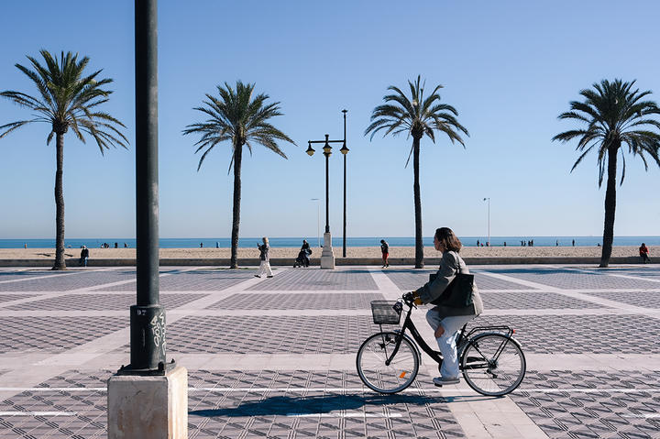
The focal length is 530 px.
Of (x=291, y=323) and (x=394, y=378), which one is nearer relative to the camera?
(x=394, y=378)

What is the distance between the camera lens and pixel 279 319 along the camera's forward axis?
1030 centimetres

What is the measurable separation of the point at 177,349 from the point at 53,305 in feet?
22.0

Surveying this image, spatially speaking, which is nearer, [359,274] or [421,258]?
[359,274]

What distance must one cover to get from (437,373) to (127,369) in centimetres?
389

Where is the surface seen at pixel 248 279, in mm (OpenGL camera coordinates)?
(-3235, -2376, -20938)

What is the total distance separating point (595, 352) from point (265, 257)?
15.3m

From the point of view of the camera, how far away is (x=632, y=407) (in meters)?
5.01

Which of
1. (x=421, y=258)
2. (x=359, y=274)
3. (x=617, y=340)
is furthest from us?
(x=421, y=258)

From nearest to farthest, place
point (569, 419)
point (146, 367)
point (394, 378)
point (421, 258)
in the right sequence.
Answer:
point (146, 367) < point (569, 419) < point (394, 378) < point (421, 258)

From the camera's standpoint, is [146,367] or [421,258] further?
[421,258]

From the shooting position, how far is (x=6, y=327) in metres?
9.56

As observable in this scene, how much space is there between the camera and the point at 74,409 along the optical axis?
16.4 ft

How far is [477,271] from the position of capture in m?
25.0

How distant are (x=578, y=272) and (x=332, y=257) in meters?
11.9

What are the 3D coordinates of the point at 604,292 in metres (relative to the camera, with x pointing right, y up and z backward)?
(7.86, -2.10, -15.03)

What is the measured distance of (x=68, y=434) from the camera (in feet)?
14.3

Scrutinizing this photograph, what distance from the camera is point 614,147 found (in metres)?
28.2

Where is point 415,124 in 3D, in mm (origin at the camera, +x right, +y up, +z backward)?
(4693, 5220, -28750)

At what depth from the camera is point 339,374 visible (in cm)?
624

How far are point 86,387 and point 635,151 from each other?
96.4ft

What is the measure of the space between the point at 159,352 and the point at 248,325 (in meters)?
5.93

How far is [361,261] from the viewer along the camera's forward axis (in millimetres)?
31438
